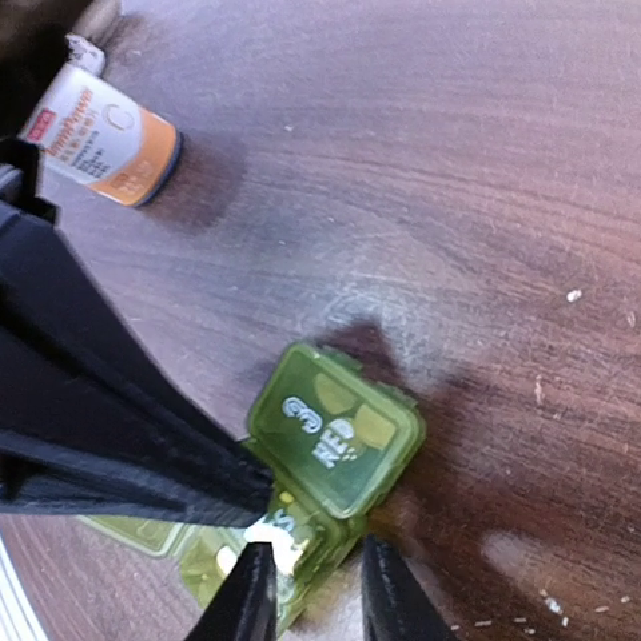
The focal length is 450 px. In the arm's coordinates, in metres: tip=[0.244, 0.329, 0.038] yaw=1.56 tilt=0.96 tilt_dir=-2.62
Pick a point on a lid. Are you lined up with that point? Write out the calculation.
Lid: at (345, 434)
Spot straight below the gripper: (327, 557)
Error right in the picture ≈ 0.009 m
Error up in the picture ≈ 0.029 m
Picture right, in the arm's axes = (cos(yaw), sin(yaw)) = (cos(1.56), sin(1.56)) = (0.011, 1.000)
Picture up, in the arm's axes = (-sin(yaw), cos(yaw)) = (-1.000, 0.011)
Move = error right × picture right + error up × picture up = 0.009 × (0.011, 1.000) + 0.029 × (-1.000, 0.011) = (-0.029, 0.009) m
New position = tip + move = (0.244, 0.329) + (-0.029, 0.009) = (0.215, 0.338) m
Distance to move = √((-0.029)² + 0.009²) = 0.030 m
Lined up (within 0.02 m)? 0.030 ≥ 0.02, so no
